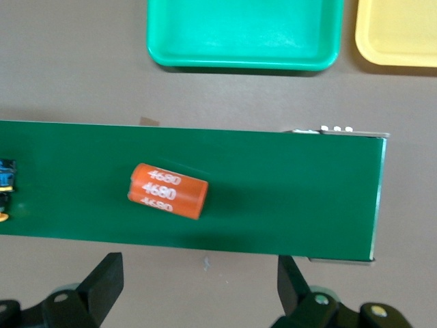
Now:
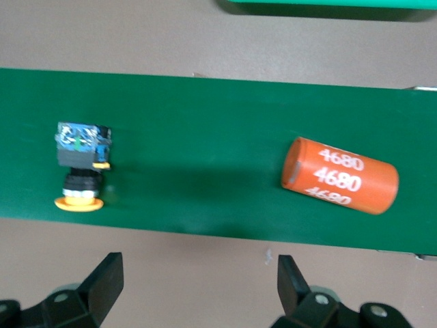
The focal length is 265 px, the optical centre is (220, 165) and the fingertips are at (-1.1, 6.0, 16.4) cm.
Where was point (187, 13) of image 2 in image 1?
[134, 71]
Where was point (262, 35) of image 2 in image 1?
[192, 88]
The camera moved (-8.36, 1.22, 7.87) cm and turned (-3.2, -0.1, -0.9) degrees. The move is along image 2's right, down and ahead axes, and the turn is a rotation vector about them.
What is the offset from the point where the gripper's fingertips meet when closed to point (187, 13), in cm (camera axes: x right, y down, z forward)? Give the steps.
Same point in image 1: (134, 71)
Lens distortion: small
With the camera's turn undone = (134, 71) rotated by (3.2, 0.1, 0.9) degrees = (134, 53)
Shift in x = 134 - 187 = -53 px
Pixels from centre = 134 - 220 = -86 px
Depth = (focal length · move right - pixels from centre · move ahead) / shift = (265 · (-8.36) - (-86) · 7.87) / (-53) = (-2215.4 - (-676.82)) / (-53) = -1538.58 / (-53) = 29.0 cm
Right of the camera = (x - centre x) · depth / focal length = (187 - 220) · 29.0 / 265 = -3.6 cm
Down from the camera = (y - centre y) · depth / focal length = (13 - 165) · 29.0 / 265 = -16.6 cm
Offset = (right, down, depth) - fingertips = (-3.6, -16.6, 29.0) - (-1.1, 6.0, 16.4) = (-2.5, -22.6, 12.6) cm
Is that point where the fingertips would close? no
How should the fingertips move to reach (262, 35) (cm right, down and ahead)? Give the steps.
Same point in image 1: (192, 88)
Lens distortion: small
With the camera's turn undone = (192, 88) rotated by (3.2, 0.1, 0.9) degrees = (193, 71)
Shift in x = 193 - 262 = -69 px
Pixels from centre = 193 - 220 = -27 px
Depth = (focal length · move right - pixels from centre · move ahead) / shift = (265 · (-8.36) - (-27) · 7.87) / (-69) = (-2215.4 - (-212.49)) / (-69) = -2002.91 / (-69) = 29.0 cm
Right of the camera = (x - centre x) · depth / focal length = (262 - 220) · 29.0 / 265 = 4.6 cm
Down from the camera = (y - centre y) · depth / focal length = (35 - 165) · 29.0 / 265 = -14.2 cm
Offset = (right, down, depth) - fingertips = (4.6, -14.2, 29.0) - (-1.1, 6.0, 16.4) = (5.7, -20.2, 12.6) cm
Is that point where the fingertips would close? no
